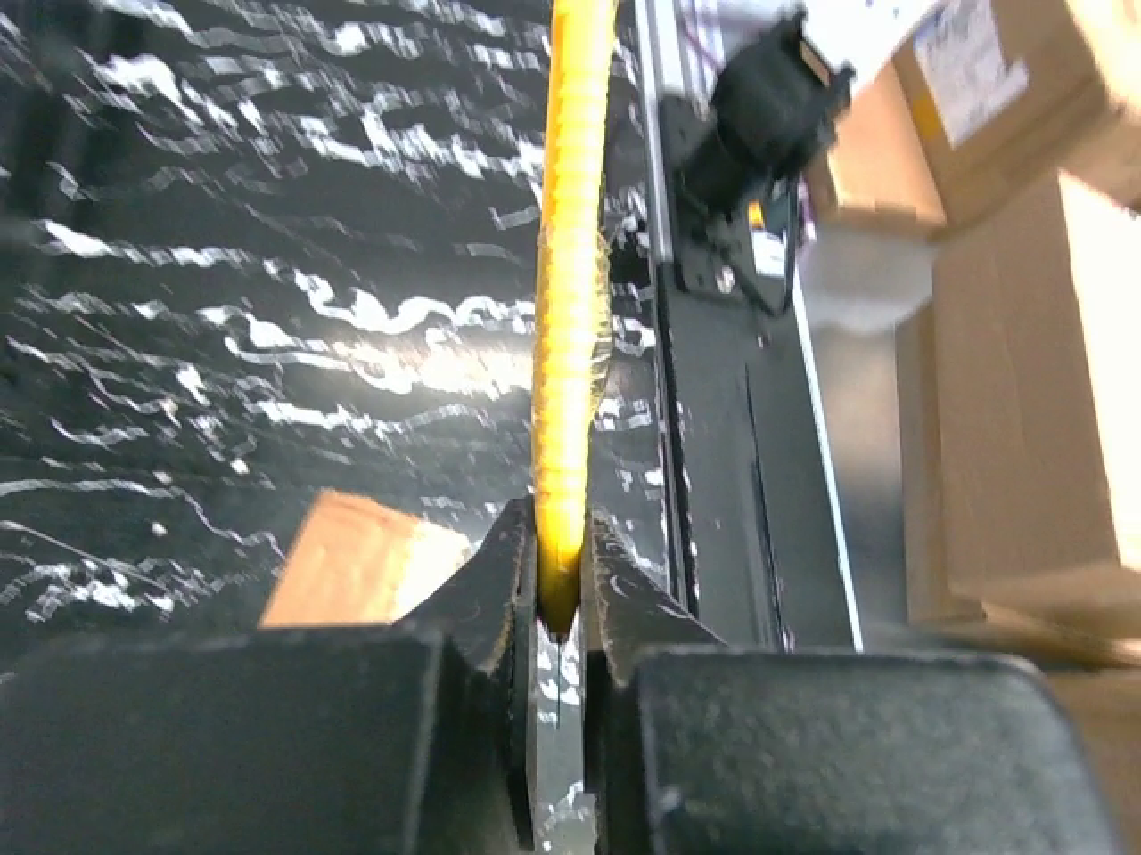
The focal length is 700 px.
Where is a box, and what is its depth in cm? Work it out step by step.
Position in the image: (1036, 289)
Edge pixels: (1037, 182), (1037, 615)
Size in pixels = 615 - 182 = 433 px
True size: about 28.8 cm
Distance = focal length * true size / size in pixels = 700 * 28.8 / 433 = 46.6 cm
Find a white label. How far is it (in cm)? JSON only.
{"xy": [972, 84], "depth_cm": 61.3}
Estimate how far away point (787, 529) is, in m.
0.486
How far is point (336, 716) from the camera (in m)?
0.038
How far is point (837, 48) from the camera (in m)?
0.422
